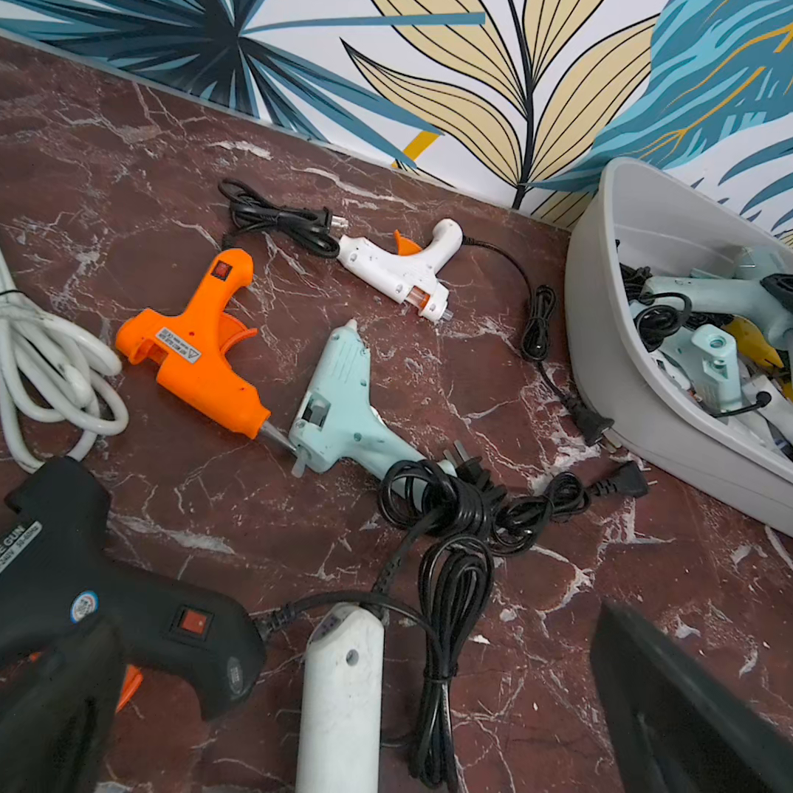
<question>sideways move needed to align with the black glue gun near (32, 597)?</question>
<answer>Roughly 13.8 cm left.</answer>
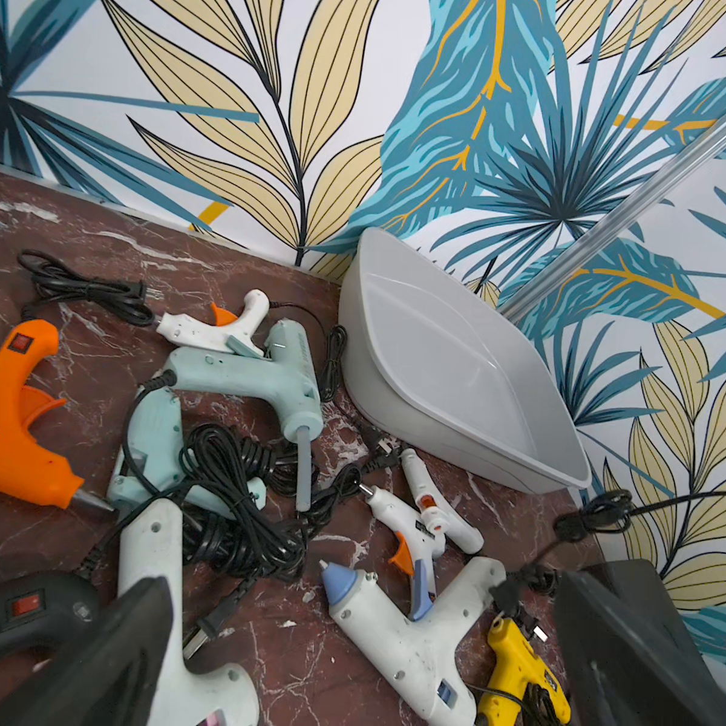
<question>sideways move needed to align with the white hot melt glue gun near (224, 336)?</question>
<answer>Roughly 13.8 cm left.</answer>
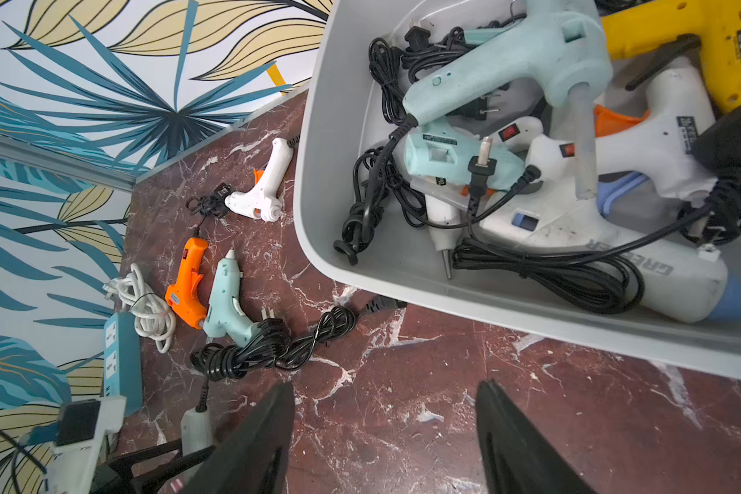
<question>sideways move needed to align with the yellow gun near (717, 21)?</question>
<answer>Roughly 21.2 cm right.</answer>
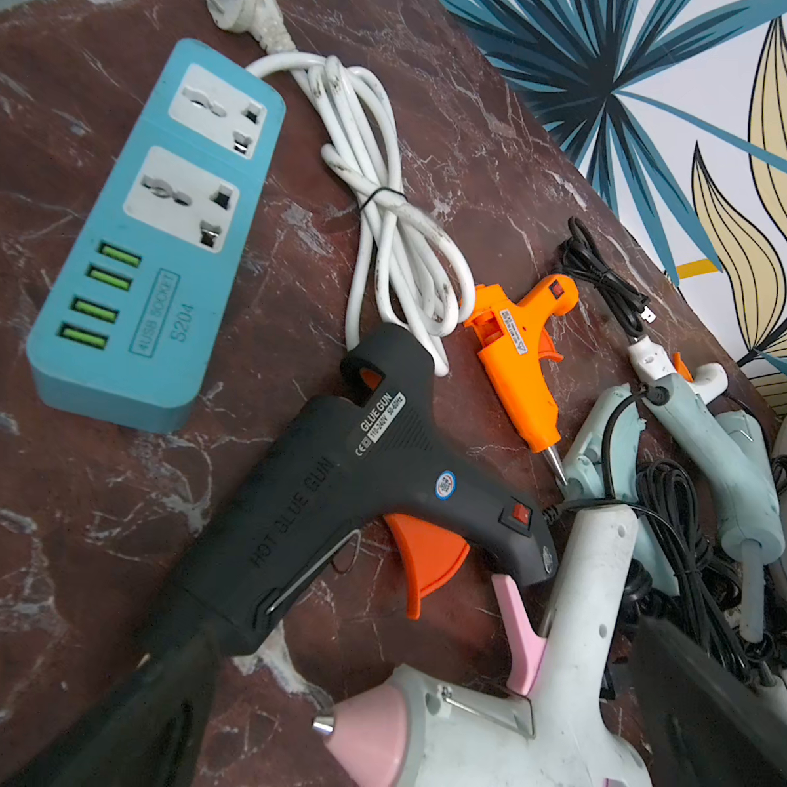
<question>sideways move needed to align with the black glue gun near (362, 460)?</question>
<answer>Roughly 2.5 cm left.</answer>
